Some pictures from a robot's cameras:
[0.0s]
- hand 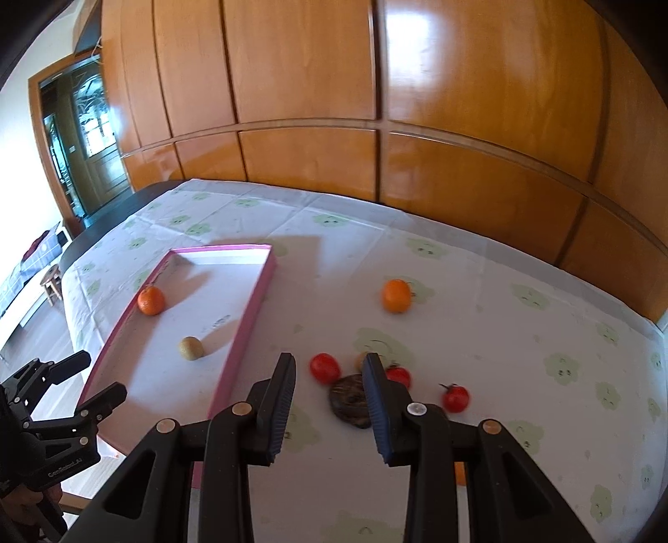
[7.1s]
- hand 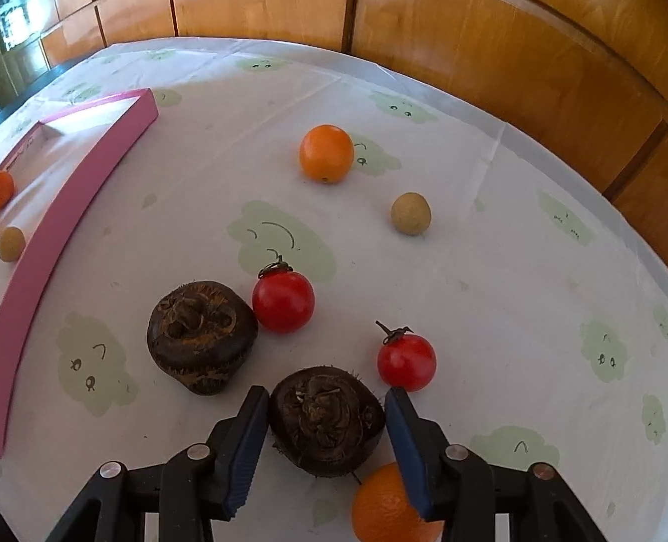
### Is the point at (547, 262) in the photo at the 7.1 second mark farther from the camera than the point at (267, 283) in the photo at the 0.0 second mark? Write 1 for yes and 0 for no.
0

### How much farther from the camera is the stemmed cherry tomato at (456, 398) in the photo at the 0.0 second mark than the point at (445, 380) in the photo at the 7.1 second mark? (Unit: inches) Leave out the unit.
2.3

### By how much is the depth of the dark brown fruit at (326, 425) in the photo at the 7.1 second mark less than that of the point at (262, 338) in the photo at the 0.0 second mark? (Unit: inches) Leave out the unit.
7.0

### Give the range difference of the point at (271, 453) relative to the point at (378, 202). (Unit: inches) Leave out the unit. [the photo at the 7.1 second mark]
-3.1

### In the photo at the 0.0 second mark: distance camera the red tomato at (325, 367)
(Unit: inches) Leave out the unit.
8.9

